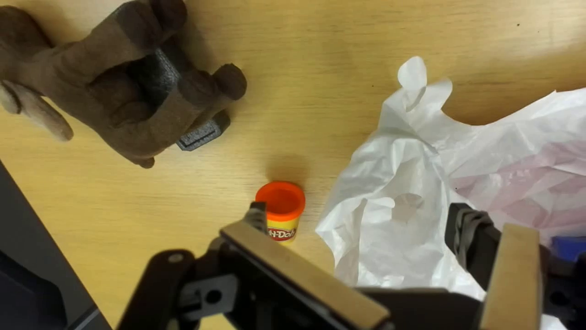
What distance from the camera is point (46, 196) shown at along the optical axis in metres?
0.433

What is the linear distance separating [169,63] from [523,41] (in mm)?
285

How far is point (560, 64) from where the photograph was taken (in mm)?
264

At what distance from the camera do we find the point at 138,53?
0.242 metres

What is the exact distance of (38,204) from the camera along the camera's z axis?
44.3cm

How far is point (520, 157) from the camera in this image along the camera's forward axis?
0.961 ft

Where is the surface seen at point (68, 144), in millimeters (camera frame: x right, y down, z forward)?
(-255, -26, 380)

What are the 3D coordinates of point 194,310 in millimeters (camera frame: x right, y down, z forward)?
(-32, 46, 107)

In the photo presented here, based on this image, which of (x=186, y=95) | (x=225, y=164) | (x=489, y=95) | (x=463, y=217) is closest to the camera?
(x=463, y=217)

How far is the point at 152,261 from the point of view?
0.102 m

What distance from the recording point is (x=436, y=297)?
0.092 metres

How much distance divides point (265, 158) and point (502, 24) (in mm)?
236

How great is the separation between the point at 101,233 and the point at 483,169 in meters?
0.470

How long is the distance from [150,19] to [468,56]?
0.245 meters

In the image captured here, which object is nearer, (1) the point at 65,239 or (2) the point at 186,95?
(2) the point at 186,95

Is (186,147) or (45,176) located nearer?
(186,147)

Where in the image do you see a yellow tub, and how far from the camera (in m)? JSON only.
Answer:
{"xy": [281, 211], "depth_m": 0.338}

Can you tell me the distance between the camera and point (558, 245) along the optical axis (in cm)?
35.6
